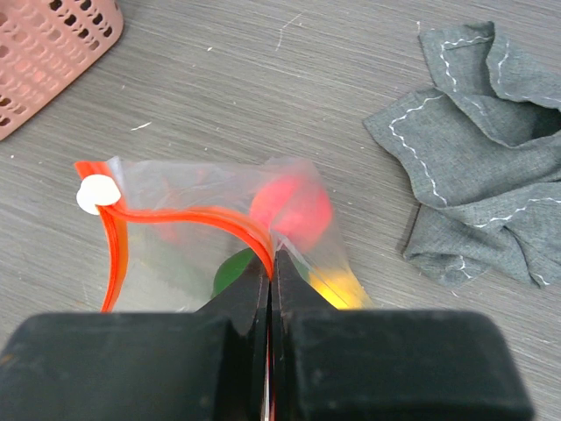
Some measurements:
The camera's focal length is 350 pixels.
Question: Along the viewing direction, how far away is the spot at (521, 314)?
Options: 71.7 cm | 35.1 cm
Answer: 35.1 cm

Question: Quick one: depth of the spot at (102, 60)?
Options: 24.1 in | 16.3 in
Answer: 16.3 in

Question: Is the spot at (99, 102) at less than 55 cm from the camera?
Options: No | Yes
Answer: Yes

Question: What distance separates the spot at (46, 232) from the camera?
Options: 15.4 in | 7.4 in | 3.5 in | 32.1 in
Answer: 15.4 in

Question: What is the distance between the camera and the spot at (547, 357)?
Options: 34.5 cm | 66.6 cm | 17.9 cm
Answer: 34.5 cm

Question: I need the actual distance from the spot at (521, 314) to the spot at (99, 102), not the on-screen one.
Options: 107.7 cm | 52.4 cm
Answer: 52.4 cm

